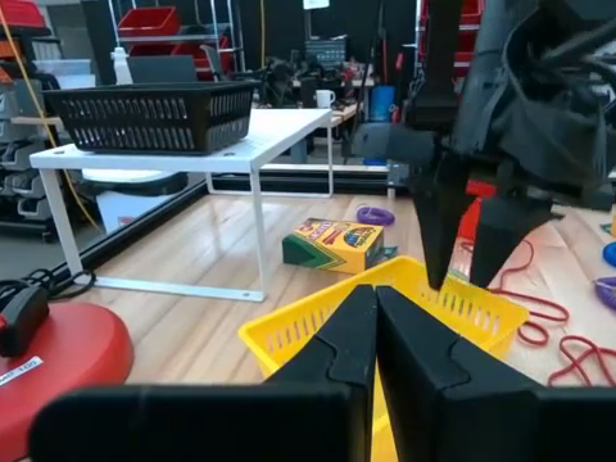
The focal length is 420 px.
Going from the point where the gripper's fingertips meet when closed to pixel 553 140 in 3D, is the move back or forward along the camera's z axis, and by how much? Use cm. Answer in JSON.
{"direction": "forward", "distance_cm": 10.1}

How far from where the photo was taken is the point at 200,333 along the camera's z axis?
1.174ft

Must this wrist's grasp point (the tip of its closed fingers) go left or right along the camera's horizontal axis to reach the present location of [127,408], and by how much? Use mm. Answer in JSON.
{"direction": "left", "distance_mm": 33}

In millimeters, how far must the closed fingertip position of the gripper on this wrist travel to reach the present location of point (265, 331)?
176

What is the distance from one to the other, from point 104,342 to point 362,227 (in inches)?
11.03

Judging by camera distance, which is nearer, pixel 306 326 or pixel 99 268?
pixel 306 326

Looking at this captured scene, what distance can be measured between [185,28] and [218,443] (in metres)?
5.284

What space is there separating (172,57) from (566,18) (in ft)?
7.791

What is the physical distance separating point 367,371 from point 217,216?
573 mm

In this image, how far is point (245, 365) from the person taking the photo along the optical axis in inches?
12.50

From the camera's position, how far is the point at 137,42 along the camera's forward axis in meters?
4.597

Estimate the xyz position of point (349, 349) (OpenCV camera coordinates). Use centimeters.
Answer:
(0.7, 2.0, 6.9)

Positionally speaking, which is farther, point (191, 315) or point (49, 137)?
point (49, 137)

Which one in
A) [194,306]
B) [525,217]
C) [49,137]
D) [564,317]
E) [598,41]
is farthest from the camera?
[49,137]

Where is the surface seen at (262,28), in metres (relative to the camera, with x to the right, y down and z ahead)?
(-0.470, -2.118, 4.404)

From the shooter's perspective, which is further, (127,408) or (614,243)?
(614,243)

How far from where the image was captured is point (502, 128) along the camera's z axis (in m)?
0.243

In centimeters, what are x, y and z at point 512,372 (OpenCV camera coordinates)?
(3.0, 2.1, 5.9)

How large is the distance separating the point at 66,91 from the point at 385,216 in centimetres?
38.2

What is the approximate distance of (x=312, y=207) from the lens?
24.86 inches

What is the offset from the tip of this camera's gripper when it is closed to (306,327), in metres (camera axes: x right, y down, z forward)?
(-0.019, 0.048, 0.184)

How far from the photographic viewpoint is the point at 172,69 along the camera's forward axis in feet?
7.385

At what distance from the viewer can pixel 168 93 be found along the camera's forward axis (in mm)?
325

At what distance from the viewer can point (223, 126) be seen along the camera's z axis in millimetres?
369

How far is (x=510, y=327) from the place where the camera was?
258 millimetres

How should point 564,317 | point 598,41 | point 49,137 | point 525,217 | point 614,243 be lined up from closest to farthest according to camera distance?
1. point 598,41
2. point 525,217
3. point 564,317
4. point 614,243
5. point 49,137

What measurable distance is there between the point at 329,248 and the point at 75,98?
26.2 centimetres
